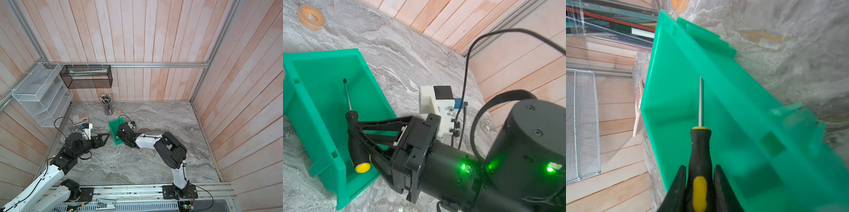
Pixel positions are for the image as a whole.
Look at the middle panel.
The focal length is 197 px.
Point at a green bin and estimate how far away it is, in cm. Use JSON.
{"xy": [306, 105], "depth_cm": 21.9}
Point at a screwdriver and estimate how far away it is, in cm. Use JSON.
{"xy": [355, 150], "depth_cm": 23.7}
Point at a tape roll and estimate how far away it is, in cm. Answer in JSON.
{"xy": [311, 16], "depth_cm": 37.5}
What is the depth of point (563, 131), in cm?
14.0
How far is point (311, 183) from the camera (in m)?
0.26
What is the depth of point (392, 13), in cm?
61.8
